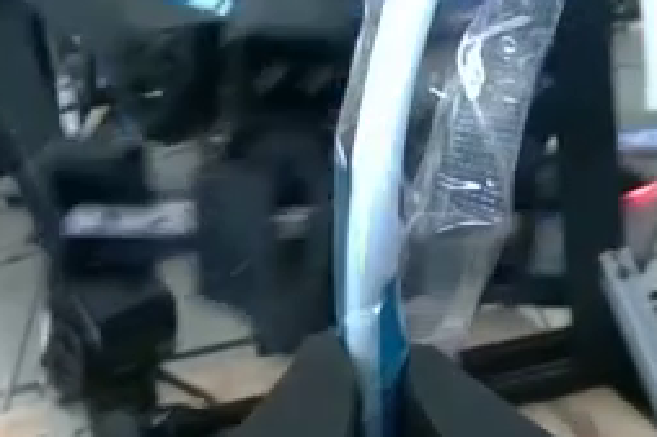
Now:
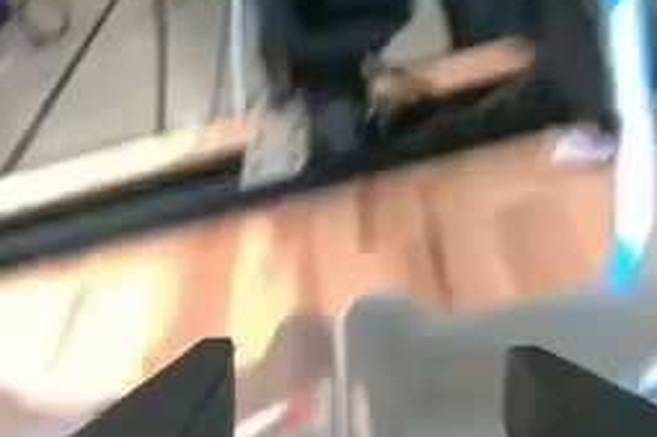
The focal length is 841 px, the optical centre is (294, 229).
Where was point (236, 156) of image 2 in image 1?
out of view
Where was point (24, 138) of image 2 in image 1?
out of view
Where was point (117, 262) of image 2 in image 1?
out of view
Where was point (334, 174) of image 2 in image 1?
out of view
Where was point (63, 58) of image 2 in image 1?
out of view
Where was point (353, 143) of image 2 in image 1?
out of view
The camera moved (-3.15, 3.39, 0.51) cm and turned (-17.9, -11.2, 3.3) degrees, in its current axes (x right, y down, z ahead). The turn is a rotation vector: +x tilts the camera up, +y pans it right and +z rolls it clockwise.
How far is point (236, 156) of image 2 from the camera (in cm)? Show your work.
Same point in image 1: out of view, so can't triangulate
Depth ≈ 69.9 cm
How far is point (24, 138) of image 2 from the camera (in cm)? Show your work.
Same point in image 1: out of view, so can't triangulate
Depth ≈ 342.4 cm
